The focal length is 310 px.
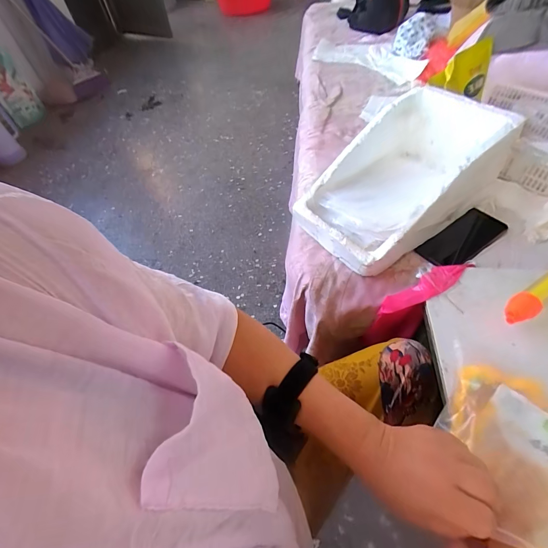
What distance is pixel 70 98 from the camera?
2.179 m

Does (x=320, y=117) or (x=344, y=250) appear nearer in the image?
(x=344, y=250)

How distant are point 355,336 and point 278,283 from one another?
48.5 cm

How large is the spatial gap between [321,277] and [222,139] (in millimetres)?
1420

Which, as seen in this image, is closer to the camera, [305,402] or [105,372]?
[105,372]

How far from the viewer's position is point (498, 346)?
15.59 inches

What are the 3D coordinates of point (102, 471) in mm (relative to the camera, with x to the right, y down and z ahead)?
(-82, 94, 145)

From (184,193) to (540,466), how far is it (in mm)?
1447

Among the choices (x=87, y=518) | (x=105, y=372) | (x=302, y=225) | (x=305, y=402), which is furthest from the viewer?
(x=302, y=225)

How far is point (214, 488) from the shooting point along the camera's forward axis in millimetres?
188

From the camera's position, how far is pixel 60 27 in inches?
78.64

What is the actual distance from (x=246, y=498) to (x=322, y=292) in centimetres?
35.4

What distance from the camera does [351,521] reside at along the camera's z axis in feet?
2.155

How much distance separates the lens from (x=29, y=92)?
2.013 meters

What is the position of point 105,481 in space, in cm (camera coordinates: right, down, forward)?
(-7.9, 9.8, 14.4)

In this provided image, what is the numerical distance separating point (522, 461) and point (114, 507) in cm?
34.6

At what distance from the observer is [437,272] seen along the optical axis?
0.471 metres

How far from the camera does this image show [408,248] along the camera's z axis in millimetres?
526

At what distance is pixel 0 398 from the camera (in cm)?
12.7

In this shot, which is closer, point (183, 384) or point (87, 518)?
point (87, 518)

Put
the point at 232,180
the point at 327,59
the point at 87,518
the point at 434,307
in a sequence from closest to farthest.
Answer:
1. the point at 87,518
2. the point at 434,307
3. the point at 327,59
4. the point at 232,180

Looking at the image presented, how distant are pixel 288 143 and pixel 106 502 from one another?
164.1cm

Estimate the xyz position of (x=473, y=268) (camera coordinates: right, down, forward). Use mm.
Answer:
(308, -8, 471)
